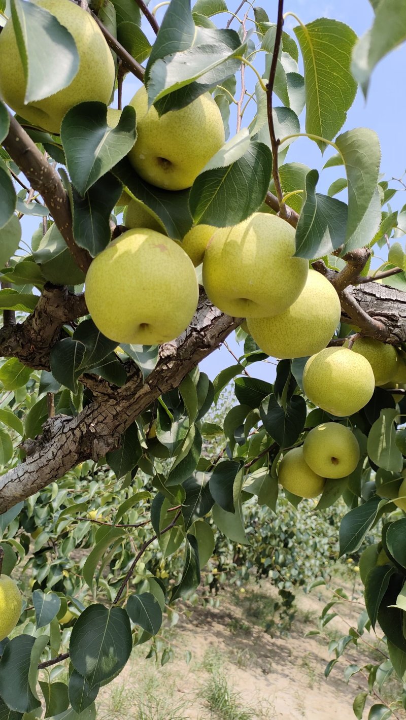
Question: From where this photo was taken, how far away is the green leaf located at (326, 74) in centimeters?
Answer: 54.2 centimetres

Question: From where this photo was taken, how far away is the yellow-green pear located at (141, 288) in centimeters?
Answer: 41.3 centimetres

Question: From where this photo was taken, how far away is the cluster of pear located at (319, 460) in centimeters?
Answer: 90.8 centimetres

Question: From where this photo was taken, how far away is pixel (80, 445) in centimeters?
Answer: 77.3 centimetres

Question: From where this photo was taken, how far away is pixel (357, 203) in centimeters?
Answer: 47.3 centimetres

